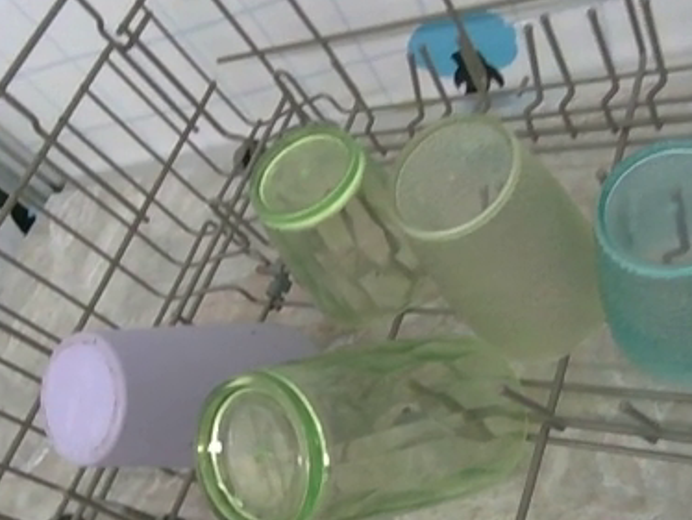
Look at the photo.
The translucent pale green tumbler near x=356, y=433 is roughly 7 cm across.
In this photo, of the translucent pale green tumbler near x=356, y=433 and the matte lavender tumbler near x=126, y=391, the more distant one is the matte lavender tumbler.
